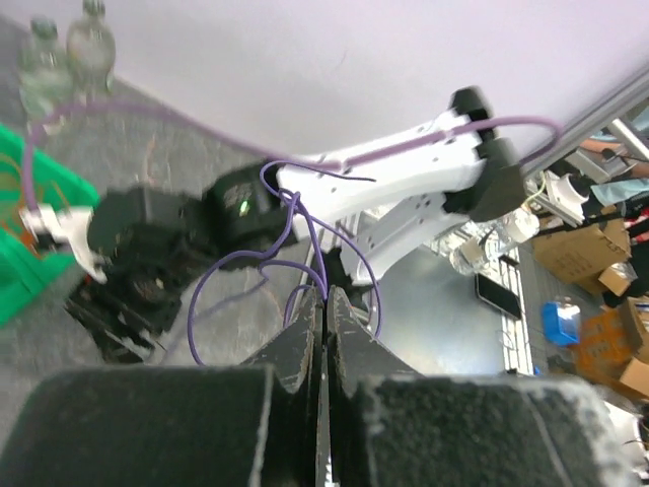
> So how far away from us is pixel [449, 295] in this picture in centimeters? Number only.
88.3
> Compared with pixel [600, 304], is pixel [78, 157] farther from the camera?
no
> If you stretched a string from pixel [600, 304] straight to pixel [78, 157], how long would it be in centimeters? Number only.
331.8
